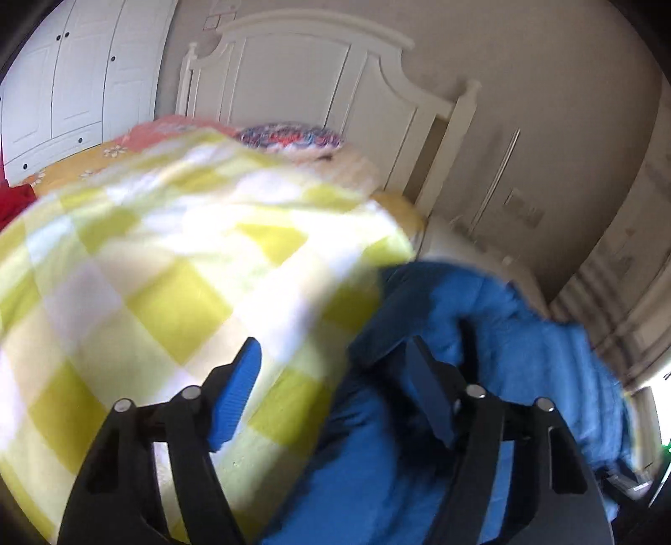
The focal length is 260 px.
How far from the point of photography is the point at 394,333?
174 mm

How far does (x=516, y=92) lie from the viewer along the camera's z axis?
57.9 centimetres

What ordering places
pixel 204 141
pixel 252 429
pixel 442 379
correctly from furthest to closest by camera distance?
1. pixel 204 141
2. pixel 252 429
3. pixel 442 379

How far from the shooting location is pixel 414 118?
781 mm

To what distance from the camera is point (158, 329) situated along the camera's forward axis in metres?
0.118

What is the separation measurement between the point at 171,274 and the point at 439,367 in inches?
5.92

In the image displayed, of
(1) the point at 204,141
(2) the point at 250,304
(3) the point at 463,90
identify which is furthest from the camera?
(3) the point at 463,90

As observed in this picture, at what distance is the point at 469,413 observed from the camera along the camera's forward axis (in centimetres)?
6.4

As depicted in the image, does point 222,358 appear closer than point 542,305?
Yes

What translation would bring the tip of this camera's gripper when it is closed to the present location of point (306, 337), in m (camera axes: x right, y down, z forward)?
(-0.019, 0.011, 0.060)

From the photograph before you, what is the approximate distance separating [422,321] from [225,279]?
0.450 ft

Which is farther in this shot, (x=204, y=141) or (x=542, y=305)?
(x=542, y=305)

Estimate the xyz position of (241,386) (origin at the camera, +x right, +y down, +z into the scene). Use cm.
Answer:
(-3.4, 4.1, 8.5)

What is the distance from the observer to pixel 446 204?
91.8 centimetres

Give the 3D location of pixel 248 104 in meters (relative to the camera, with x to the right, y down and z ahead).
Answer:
(-0.404, -0.818, 0.990)

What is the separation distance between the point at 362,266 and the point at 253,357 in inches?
7.58

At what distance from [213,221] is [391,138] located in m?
0.885

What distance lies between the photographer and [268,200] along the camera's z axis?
223 mm

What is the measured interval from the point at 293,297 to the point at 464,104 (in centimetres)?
90.3

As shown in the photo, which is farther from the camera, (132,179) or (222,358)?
(132,179)

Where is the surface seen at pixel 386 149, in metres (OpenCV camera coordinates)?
(0.203, -0.476, 0.884)

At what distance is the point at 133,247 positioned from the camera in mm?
131

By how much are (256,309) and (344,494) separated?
12.8cm

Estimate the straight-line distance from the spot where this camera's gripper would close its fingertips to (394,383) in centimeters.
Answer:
5.7

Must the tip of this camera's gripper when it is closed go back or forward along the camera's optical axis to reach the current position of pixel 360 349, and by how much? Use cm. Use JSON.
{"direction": "forward", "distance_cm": 5.5}

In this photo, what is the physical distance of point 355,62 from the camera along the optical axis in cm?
73.9

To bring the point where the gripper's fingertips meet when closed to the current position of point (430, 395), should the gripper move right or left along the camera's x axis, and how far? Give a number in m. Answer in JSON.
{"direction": "right", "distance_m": 0.034}
